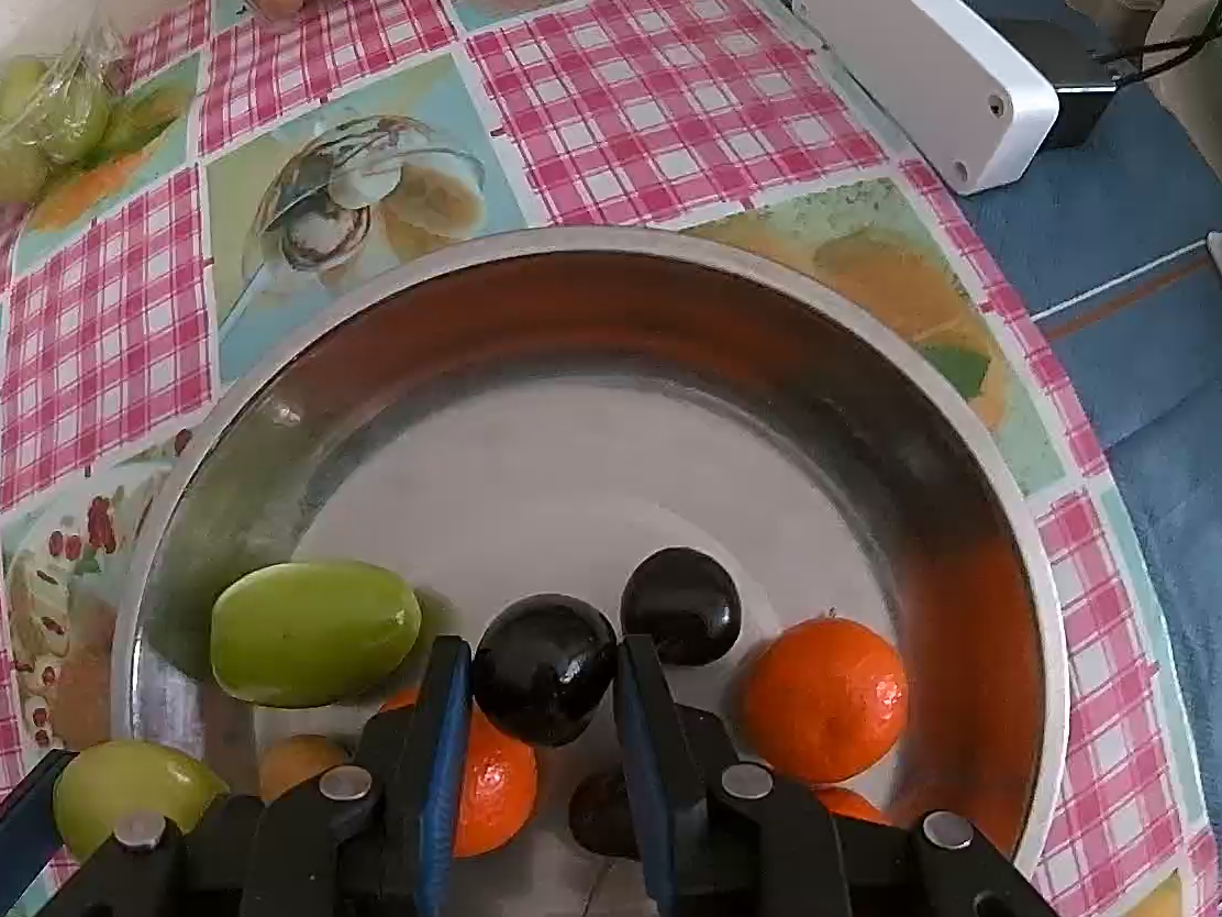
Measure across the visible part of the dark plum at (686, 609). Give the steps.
Actual size ≈ 2.8 cm
Edge pixels: (636, 569), (732, 647)
Size in pixels = √((732 − 636)² + (647 − 569)²) = 124 px
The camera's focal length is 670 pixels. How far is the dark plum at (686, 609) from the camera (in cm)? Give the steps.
Depth = focal length × actual size ÷ size in pixels = 670 × 2.8 ÷ 124 = 15.1 cm
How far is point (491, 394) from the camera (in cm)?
18.2
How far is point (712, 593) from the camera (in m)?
0.141
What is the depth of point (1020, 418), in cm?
15.8
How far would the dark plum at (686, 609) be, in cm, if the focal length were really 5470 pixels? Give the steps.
Depth = focal length × actual size ÷ size in pixels = 5470 × 2.8 ÷ 124 = 123.5 cm
